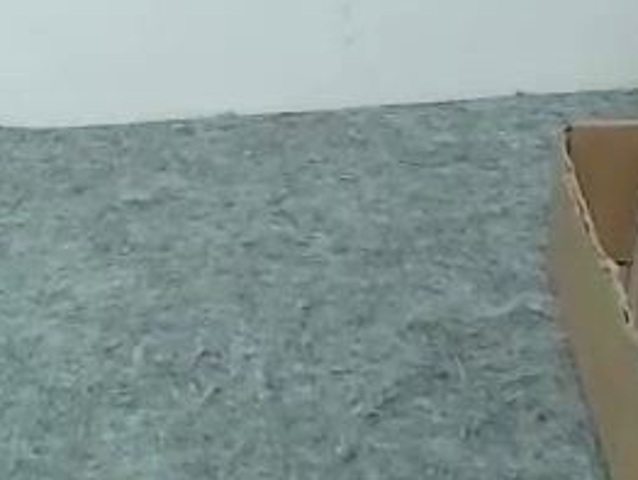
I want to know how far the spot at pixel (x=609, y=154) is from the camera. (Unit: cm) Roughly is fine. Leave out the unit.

35

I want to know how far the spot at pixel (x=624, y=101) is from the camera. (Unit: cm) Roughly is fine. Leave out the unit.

49

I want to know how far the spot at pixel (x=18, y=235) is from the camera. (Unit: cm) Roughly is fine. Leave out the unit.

40

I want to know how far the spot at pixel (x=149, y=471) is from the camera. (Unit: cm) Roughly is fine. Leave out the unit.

30

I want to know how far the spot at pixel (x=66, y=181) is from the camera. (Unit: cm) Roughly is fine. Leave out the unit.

44

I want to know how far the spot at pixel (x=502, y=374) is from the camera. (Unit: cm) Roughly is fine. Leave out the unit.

33

